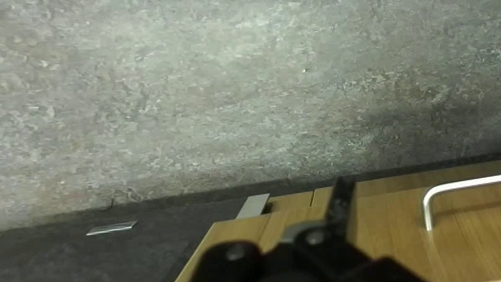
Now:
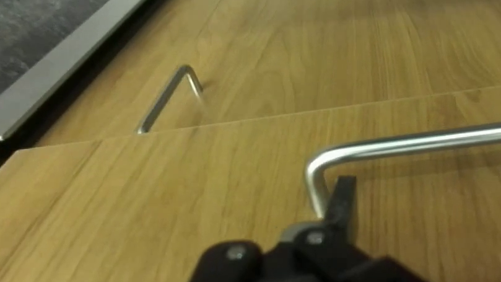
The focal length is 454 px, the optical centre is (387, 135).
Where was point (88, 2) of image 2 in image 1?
hidden
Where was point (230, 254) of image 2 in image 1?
on the gripper
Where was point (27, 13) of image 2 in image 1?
[166, 244]
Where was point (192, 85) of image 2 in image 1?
out of view
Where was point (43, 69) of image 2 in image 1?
out of view
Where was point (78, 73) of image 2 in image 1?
out of view
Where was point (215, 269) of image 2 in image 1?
on the gripper
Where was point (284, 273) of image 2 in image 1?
on the gripper
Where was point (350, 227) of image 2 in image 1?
on the gripper
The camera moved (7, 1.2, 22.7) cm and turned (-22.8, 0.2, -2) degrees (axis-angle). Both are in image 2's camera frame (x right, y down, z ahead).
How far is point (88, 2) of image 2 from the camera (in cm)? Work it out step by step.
In image 1: hidden, so can't triangulate
Depth by eye ≈ 59.5 cm
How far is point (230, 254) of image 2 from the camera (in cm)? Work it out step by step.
In image 1: it moves with the camera, so can't triangulate
Depth by eye ≈ 10.6 cm
